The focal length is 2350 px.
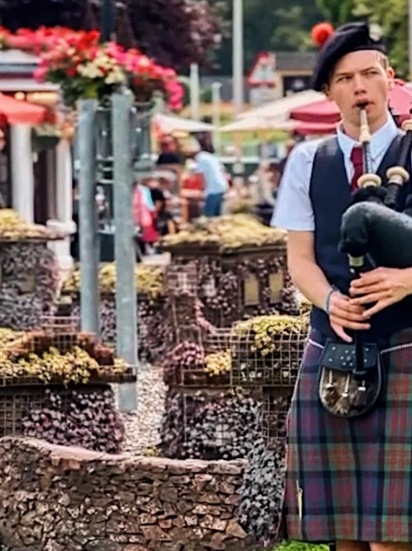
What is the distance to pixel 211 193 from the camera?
37271mm

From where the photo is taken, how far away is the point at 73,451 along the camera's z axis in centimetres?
1038

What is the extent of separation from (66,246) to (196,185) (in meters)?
9.37

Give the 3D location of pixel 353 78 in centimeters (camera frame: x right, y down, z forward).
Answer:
(44, -58, 696)

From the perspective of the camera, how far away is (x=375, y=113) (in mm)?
6968

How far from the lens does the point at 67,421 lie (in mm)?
10930

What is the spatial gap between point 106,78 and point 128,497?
6881 mm

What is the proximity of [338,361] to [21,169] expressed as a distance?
30.2m

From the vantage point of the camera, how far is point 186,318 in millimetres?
13689

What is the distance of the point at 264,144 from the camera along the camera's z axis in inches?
2336

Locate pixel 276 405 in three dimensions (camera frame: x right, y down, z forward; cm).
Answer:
(29, 53, 960)

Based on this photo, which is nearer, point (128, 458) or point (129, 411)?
point (128, 458)

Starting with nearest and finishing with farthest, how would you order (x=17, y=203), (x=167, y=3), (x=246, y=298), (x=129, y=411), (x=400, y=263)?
(x=400, y=263) < (x=129, y=411) < (x=246, y=298) < (x=17, y=203) < (x=167, y=3)

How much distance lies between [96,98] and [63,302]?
2.66 meters

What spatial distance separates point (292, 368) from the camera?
381 inches

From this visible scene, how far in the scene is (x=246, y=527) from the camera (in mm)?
9698

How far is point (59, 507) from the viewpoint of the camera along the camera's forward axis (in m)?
10.2

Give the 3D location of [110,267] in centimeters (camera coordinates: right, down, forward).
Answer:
(-79, -7, 1939)

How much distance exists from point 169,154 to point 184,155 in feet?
19.9

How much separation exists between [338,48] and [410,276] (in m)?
0.75

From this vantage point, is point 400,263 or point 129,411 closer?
point 400,263

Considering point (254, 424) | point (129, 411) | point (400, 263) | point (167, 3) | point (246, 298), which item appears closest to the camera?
point (400, 263)

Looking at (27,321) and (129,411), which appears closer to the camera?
(129,411)
